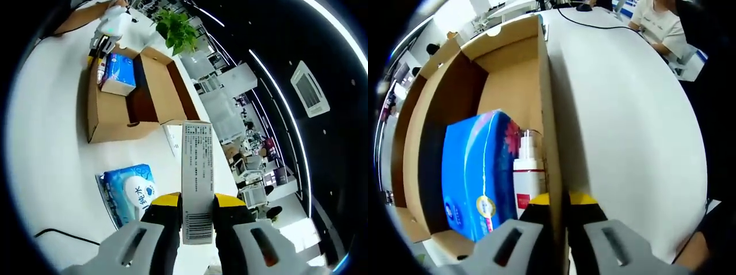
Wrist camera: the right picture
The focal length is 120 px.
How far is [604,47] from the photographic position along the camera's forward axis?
19.3 centimetres

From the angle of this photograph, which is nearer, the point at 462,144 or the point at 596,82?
the point at 462,144

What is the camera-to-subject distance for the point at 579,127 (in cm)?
14.7

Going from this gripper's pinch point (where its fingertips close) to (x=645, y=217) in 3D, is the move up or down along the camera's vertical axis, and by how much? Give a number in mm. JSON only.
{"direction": "down", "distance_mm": 55}

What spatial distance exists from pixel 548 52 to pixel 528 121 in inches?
6.25

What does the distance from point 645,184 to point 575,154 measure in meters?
0.102

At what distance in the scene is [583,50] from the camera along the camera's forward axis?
19.2 centimetres

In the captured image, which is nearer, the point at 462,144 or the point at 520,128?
the point at 462,144

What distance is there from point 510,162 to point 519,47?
19.4cm

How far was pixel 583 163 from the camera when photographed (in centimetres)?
13.4

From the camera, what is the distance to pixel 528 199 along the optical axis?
0.098 meters

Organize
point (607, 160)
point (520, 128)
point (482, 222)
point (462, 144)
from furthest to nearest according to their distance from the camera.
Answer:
point (520, 128) > point (607, 160) > point (462, 144) > point (482, 222)

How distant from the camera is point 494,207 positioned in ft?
0.255

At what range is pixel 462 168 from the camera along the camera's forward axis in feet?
0.280

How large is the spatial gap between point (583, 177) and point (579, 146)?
36 mm

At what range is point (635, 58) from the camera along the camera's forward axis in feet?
0.584

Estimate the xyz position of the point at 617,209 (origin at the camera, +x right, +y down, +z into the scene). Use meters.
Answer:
(0.071, 0.084, 0.113)

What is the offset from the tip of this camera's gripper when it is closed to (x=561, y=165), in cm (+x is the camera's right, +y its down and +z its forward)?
(0.7, -2.0, 1.1)

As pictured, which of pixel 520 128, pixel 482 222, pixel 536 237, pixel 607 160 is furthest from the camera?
pixel 520 128

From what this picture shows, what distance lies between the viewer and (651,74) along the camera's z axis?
0.163m

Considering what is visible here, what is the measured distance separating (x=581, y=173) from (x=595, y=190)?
0.026 m

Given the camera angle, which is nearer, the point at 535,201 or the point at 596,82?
the point at 535,201

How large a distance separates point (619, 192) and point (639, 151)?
0.057 meters

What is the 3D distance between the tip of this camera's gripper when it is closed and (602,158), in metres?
0.061

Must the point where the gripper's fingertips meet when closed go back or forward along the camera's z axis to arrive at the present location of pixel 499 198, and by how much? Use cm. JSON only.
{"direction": "back", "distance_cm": 3.9}

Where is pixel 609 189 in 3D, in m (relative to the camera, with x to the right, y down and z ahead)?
(0.059, 0.058, 0.122)

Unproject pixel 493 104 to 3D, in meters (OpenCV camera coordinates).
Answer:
(-0.108, -0.057, 0.175)
